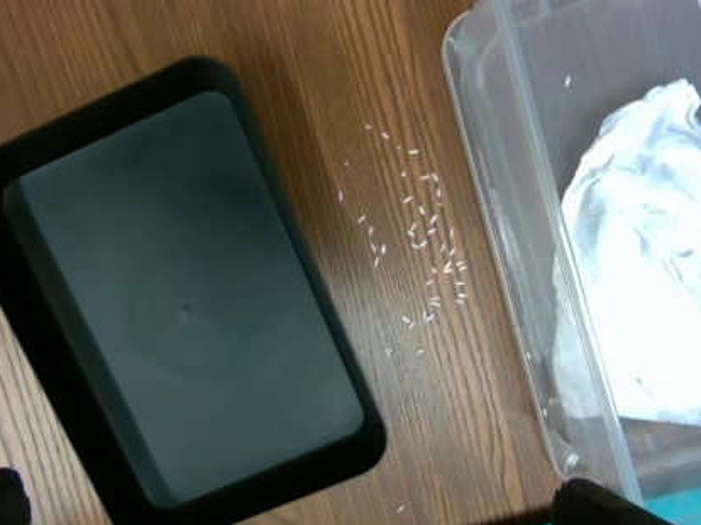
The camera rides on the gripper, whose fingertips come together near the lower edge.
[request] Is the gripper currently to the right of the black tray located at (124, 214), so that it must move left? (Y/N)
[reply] Y.
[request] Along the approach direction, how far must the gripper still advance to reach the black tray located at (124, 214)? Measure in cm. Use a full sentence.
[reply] Looking down the gripper's axis, the fingertips are behind the black tray located at (124, 214) by 28.3cm.
